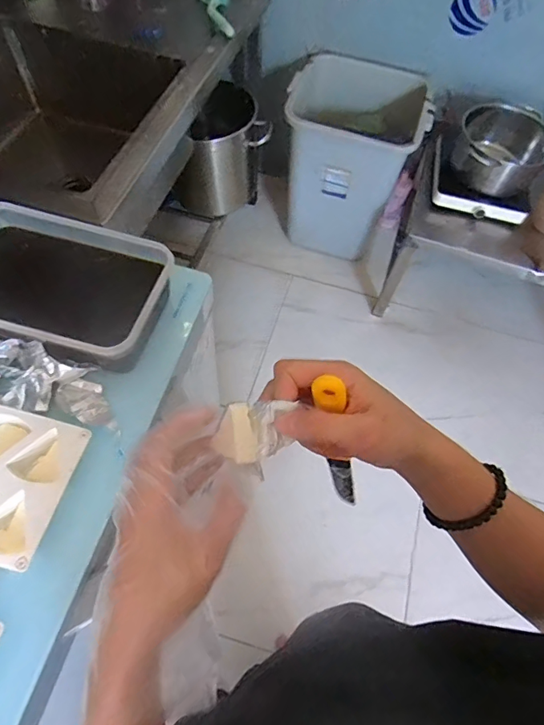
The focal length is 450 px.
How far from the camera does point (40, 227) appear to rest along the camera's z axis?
574 mm

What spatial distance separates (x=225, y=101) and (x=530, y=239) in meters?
1.05

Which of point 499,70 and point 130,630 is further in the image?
point 499,70

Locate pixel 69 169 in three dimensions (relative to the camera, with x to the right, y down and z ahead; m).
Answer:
(-0.594, -0.565, 1.331)

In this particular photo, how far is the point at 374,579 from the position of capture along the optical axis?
1193mm

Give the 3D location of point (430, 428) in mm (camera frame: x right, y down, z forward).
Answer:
(107, 45, 307)

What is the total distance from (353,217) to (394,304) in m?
0.33

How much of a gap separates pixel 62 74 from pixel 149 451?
1.33m

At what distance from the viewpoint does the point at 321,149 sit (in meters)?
1.33

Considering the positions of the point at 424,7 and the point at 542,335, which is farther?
the point at 542,335

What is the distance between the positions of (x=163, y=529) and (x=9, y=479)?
0.30 meters

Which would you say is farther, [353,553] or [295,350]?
[295,350]

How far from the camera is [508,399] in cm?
145.6

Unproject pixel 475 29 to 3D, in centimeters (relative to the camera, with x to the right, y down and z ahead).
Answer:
(58.7, -96.0, 130.9)

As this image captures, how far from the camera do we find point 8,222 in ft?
1.92

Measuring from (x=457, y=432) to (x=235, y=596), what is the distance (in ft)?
2.88

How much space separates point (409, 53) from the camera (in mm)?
1421

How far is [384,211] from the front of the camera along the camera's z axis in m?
1.70

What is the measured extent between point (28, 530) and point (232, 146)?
1.23 meters

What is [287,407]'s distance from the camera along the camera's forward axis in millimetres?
280

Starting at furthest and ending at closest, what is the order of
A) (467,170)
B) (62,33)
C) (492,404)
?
(492,404)
(467,170)
(62,33)

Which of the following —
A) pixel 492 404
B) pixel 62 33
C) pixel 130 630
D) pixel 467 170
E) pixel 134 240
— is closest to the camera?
pixel 130 630

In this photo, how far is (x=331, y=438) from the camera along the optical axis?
0.913 feet
